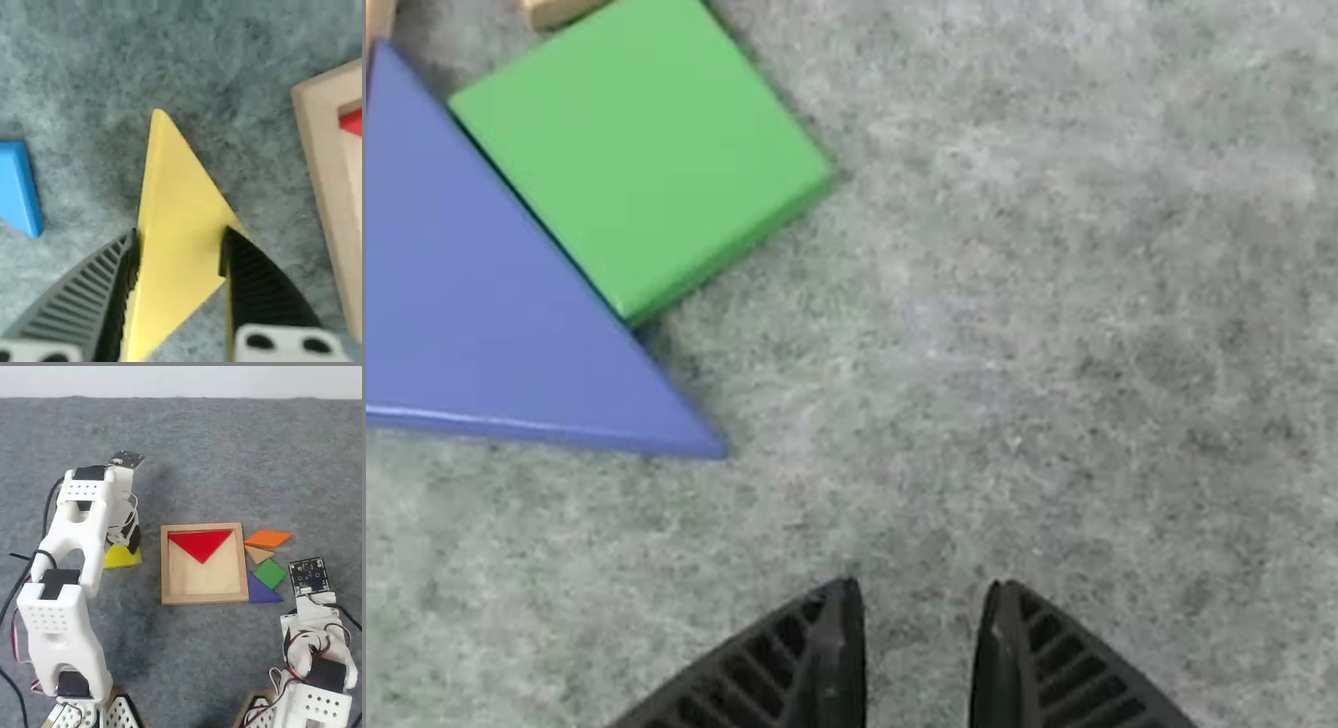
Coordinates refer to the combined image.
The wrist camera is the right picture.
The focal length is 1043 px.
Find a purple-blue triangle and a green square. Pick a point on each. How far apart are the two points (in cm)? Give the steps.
Purple-blue triangle: pixel (471, 306), depth: about 12.8 cm
Green square: pixel (638, 135), depth: about 13.7 cm
Difference in the image plane: about 3.0 cm
Depth difference = 13.7 - 12.8 = 0.9 cm
Total distance = sqrt(difference in the image plane^2 + depth difference^2) = sqrt(3.0^2 + 0.9^2) = 3.1 cm
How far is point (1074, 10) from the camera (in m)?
0.164
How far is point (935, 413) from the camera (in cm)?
15.1
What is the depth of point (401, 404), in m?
0.124
